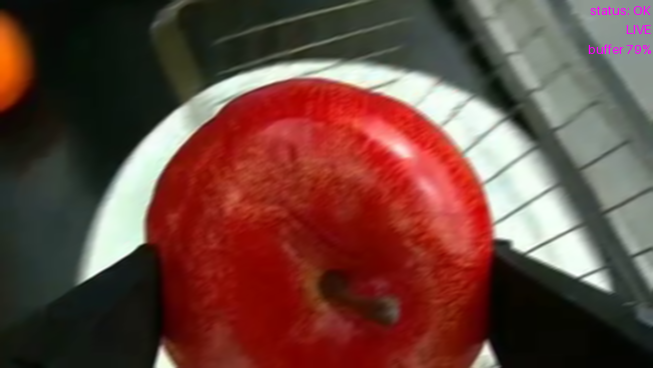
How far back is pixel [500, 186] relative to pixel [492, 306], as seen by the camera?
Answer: Approx. 29.7cm.
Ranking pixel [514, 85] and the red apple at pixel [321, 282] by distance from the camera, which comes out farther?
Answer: Pixel [514, 85].
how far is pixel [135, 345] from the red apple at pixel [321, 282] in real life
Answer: Approx. 3.5cm.
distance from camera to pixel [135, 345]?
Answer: Approx. 8.3cm.
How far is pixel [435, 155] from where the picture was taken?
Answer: Approx. 9.7cm.
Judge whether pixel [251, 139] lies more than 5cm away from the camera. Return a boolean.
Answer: True
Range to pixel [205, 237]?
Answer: Approx. 9.3cm.
